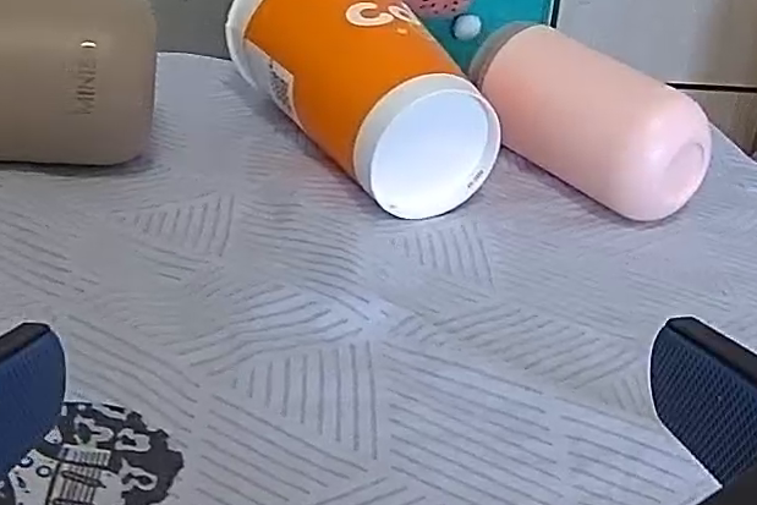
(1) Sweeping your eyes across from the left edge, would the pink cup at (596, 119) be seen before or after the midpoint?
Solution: after
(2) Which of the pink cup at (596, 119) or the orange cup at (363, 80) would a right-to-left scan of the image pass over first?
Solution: the pink cup
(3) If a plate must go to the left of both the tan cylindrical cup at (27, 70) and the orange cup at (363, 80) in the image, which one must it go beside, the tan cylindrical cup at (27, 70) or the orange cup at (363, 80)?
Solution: the tan cylindrical cup
